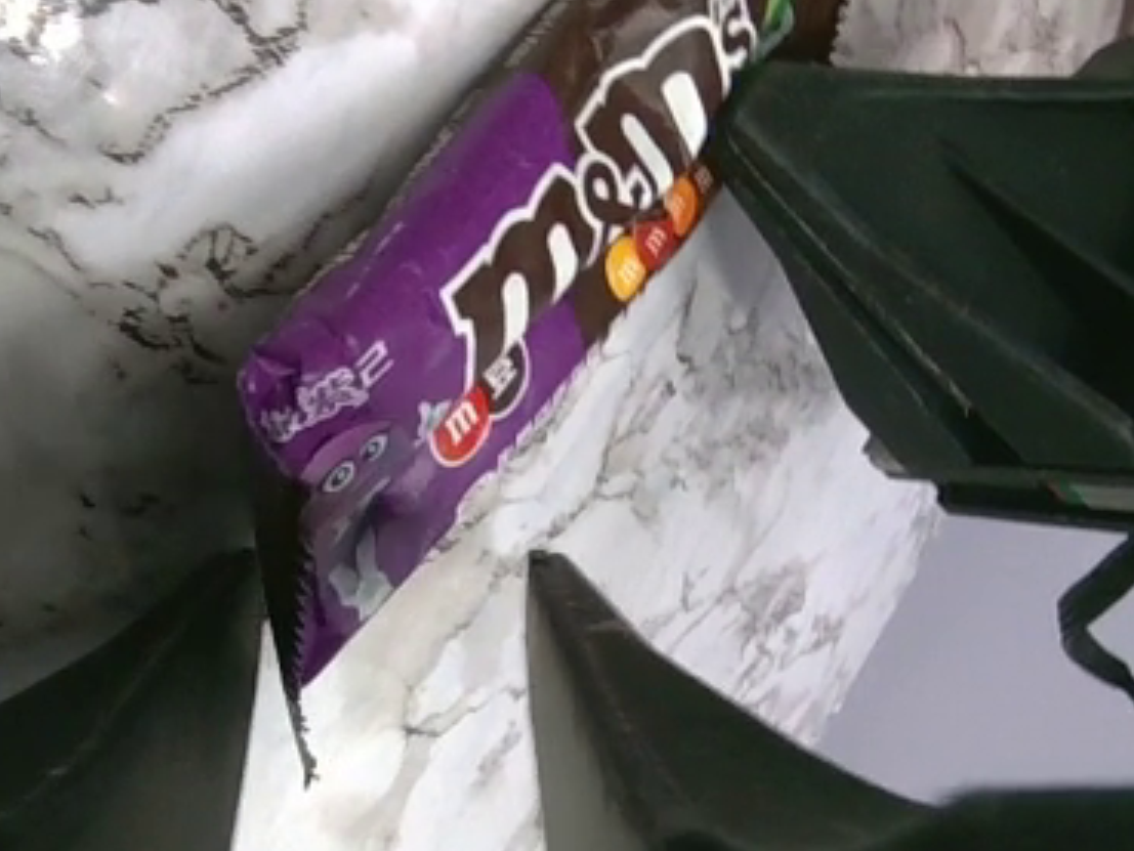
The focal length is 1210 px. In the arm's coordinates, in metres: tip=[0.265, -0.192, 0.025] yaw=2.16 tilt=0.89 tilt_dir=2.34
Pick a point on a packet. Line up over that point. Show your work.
Packet: pixel (404, 373)
Where the gripper would land: (383, 584)
Gap right in the picture ~ 0.004 m
Gap up in the picture ~ 0.032 m
Picture right, in the arm's axes = (cos(yaw), sin(yaw)) = (cos(2.16), sin(2.16)) = (-0.556, 0.831)
Picture up, in the arm's axes = (-sin(yaw), cos(yaw)) = (-0.831, -0.556)
Move = gap right * picture right + gap up * picture up = 0.004 * (-0.556, 0.831) + 0.032 * (-0.831, -0.556) = (-0.029, -0.014) m
Target = tip + move = (0.265, -0.192) + (-0.029, -0.014) = (0.236, -0.206) m
Distance to move = sqrt((-0.029)**2 + (-0.014)**2) = 0.032 m
Lined up before moving (within 0.02 m)? 0.032 >= 0.02, so no
